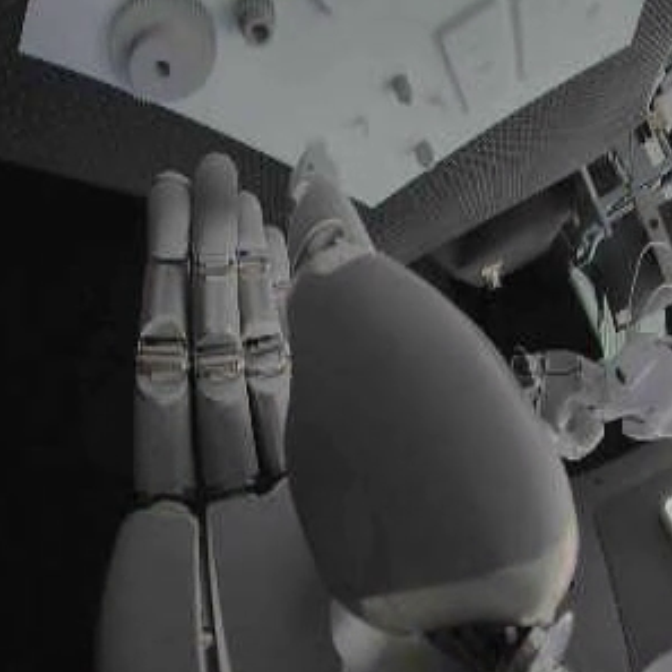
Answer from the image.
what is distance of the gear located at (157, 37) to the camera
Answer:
11.6 cm
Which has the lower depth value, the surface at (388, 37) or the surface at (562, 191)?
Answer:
the surface at (388, 37)
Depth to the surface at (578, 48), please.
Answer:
18.3 cm
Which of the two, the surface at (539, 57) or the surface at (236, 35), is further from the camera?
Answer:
the surface at (539, 57)
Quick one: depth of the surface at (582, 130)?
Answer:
34.3 cm
